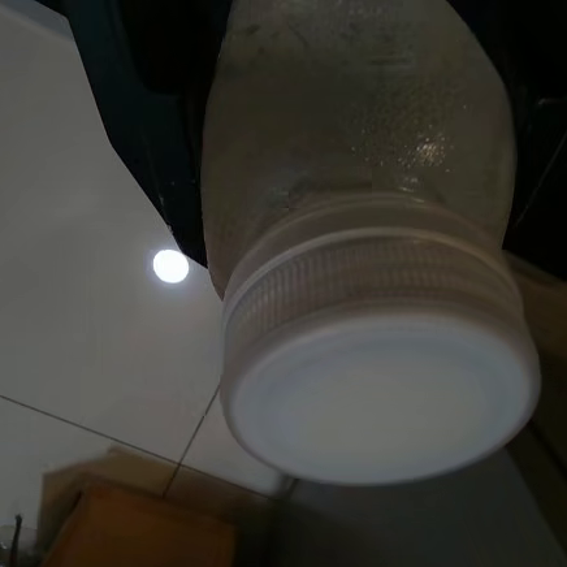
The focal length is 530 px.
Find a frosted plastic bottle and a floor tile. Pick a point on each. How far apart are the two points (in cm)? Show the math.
Frosted plastic bottle: pixel (359, 155), depth ≈ 6.4 cm
Floor tile: pixel (208, 455), depth ≈ 92.2 cm
Gap across the image ≈ 31.9 cm
Depth gap = 92.2 - 6.4 = 85.8 cm
Distance = √(gap across the image² + depth gap²) = √(31.9² + 85.8²) = 91.5 cm
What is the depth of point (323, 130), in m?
0.065
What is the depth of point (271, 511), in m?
0.983
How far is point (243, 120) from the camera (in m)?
0.067
